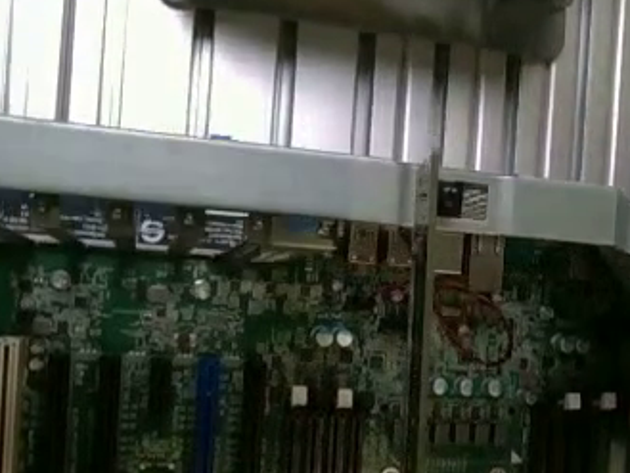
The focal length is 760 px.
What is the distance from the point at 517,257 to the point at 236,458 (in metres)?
0.166

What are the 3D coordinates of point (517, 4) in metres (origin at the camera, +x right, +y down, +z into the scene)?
(0.098, -0.110, 0.369)

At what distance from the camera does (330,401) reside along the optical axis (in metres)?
0.334

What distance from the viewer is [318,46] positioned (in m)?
0.377

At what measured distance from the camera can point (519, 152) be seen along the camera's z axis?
39.6cm

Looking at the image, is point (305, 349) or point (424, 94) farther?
point (424, 94)

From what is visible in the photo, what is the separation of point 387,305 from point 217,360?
84 millimetres

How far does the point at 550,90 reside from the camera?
40.3 cm

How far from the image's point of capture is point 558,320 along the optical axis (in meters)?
0.375

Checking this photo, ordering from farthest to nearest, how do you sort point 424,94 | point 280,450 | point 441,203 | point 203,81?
point 424,94 → point 203,81 → point 280,450 → point 441,203

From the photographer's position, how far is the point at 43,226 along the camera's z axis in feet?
0.778

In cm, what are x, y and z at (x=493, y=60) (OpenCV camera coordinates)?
(9.3, -9.1, 39.9)

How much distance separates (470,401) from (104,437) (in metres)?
0.171

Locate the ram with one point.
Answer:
[424, 328]

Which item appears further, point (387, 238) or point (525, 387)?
point (525, 387)

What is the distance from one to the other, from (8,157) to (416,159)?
24.0 cm

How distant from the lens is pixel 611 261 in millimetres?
320

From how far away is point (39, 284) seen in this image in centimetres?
32.0
